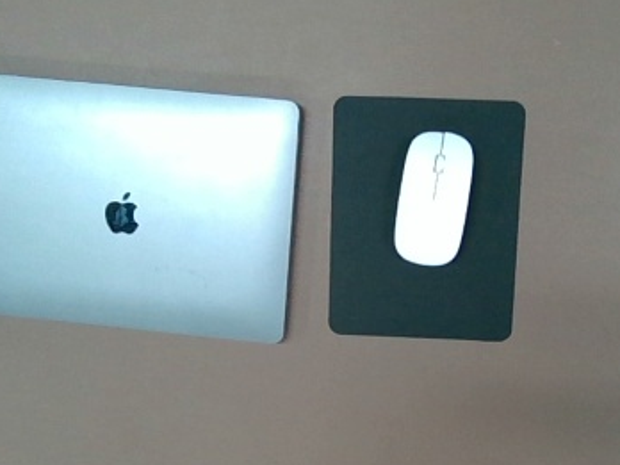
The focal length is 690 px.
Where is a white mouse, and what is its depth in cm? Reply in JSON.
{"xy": [439, 159], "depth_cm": 58.0}
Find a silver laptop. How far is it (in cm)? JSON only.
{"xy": [118, 205], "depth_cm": 60.7}
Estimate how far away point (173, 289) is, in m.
0.619
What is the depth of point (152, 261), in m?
0.615
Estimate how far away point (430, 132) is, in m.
0.585
